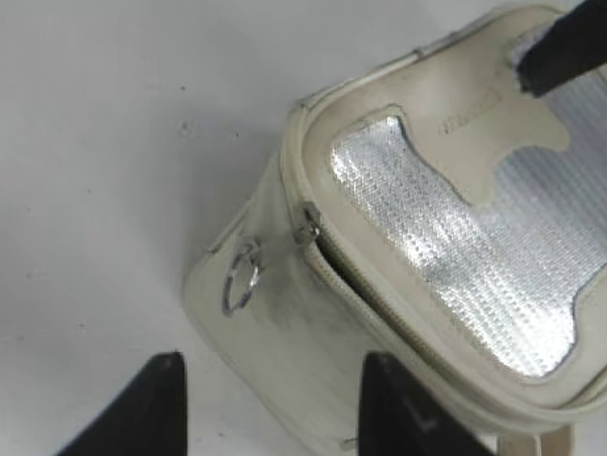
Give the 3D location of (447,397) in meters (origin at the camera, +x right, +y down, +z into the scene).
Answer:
(0.045, 0.053, 0.208)

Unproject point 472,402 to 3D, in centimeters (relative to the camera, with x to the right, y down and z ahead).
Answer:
(5.3, 5.5, 20.9)

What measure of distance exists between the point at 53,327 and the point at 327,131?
163mm

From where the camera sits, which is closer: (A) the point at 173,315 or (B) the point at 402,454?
(B) the point at 402,454

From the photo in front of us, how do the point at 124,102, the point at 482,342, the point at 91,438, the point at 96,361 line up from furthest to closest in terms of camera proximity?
1. the point at 124,102
2. the point at 96,361
3. the point at 482,342
4. the point at 91,438

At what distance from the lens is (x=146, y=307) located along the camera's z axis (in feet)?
1.03

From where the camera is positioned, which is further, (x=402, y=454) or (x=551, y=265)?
(x=551, y=265)

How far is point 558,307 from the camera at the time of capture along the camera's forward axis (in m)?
0.24

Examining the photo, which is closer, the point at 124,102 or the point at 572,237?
the point at 572,237

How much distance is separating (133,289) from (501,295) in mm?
174

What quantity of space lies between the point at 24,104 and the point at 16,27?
1.94 inches

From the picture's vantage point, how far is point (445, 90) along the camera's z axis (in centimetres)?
25.3

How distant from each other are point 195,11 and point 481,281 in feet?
0.87

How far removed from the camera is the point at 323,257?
0.674 ft

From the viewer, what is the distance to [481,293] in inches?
8.91

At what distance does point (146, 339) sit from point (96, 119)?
12.3 cm

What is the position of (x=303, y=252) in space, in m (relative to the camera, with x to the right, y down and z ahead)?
(0.000, 0.008, 0.208)

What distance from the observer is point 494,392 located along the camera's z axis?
0.674 feet

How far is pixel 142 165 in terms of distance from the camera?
13.52 inches

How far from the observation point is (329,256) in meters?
0.21

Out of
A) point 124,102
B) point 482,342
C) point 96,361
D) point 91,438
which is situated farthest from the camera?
point 124,102

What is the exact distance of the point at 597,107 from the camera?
0.29 meters

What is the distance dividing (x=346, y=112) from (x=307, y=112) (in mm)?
15
